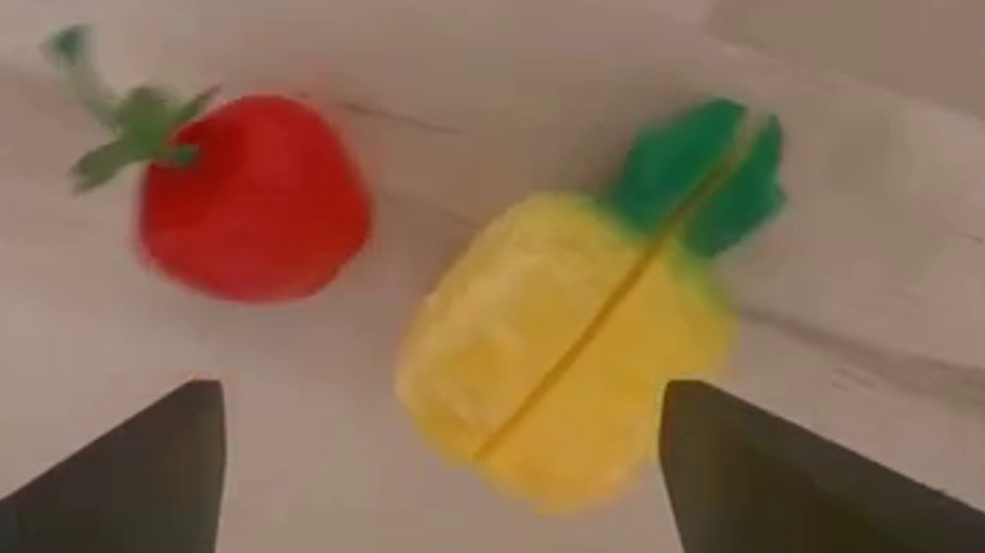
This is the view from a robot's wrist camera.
Planning a pinch grasp on the yellow toy pineapple: how wide is it? Answer in cm. Tell me briefly. Answer: For the yellow toy pineapple, the width is 4.2 cm.
Camera distance of the yellow toy pineapple? Answer in cm. Tell me briefly. Answer: In camera coordinates, the yellow toy pineapple has a depth of 14.3 cm.
Length of the yellow toy pineapple (longest side)? Answer in cm. Tell me briefly. Answer: The estimate for the length of the yellow toy pineapple is 7.6 cm.
